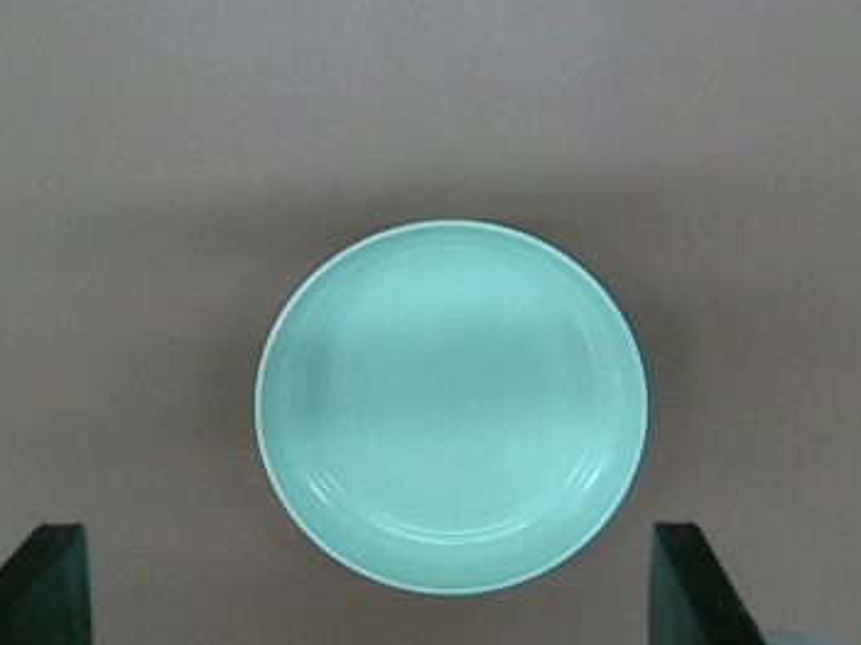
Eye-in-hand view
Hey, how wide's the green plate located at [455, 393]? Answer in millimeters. about 196 mm
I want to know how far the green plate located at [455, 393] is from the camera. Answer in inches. about 19.5 in
